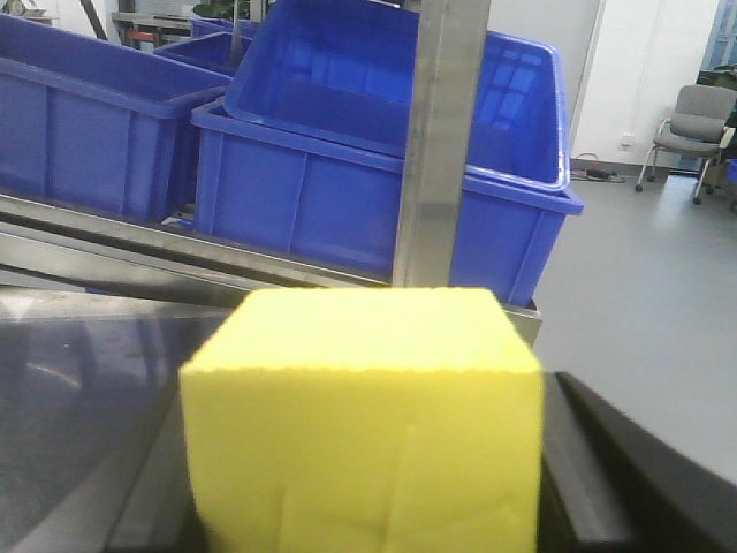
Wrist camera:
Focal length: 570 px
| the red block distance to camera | no red block visible |
| point (645, 365) z-depth | 2135 mm |
| upright post visible | yes |
| range delta point (638, 386) minus point (153, 216) | 1278 mm |
